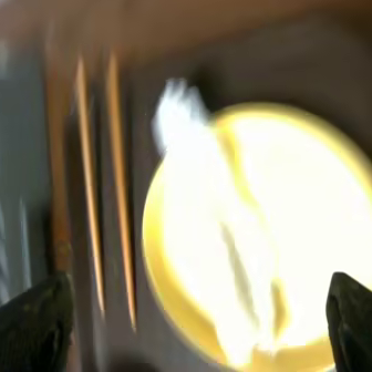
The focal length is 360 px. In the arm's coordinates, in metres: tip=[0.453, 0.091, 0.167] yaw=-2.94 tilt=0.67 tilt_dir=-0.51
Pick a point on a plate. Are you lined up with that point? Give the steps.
Plate: at (321, 217)
Where the gripper would land if lowered straight down: (327, 222)
Gap right in the image ≈ -0.004 m
Gap up in the image ≈ 0.003 m
Image right, in the arm's axes = (cos(yaw), sin(yaw)) = (cos(-2.94), sin(-2.94)) = (-0.980, -0.200)
Image up, in the arm's axes = (-sin(yaw), cos(yaw)) = (0.200, -0.980)
Move = gap right · image right + gap up · image up = -0.004 · (-0.980, -0.200) + 0.003 · (0.200, -0.980) = (0.005, -0.002) m
Goal = tip + move = (0.453, 0.091) + (0.005, -0.002) = (0.458, 0.089) m
Distance to move = √(0.005² + (-0.002)²) = 0.005 m
Lined up (within 0.02 m)? 0.005 < 0.02, so yes
